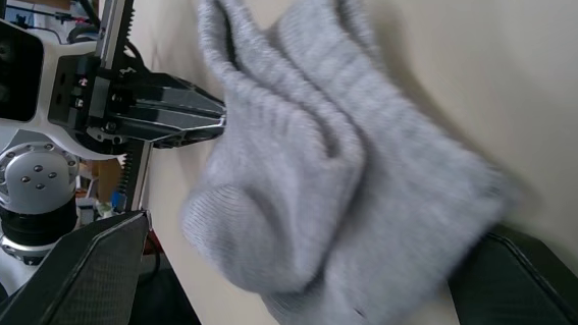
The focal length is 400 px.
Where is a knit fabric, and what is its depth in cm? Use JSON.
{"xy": [335, 204], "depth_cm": 8.8}
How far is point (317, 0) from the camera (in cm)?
9.9
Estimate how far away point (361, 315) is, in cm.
9.6
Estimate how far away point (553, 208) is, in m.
0.07
